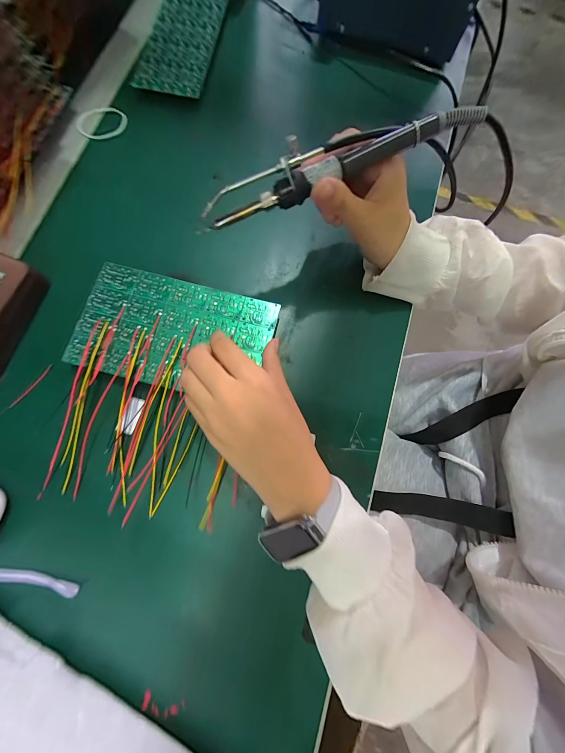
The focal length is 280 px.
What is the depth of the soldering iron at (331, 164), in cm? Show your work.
Edges: (210, 228), (481, 106)
True span across the view ≈ 20.9 cm
Span in the image = √((481 − 210)² + (228 − 106)²) = 297 px
Distance = focal length × true span ÷ span in the image = 280 × 20.9 ÷ 297 = 19.7 cm
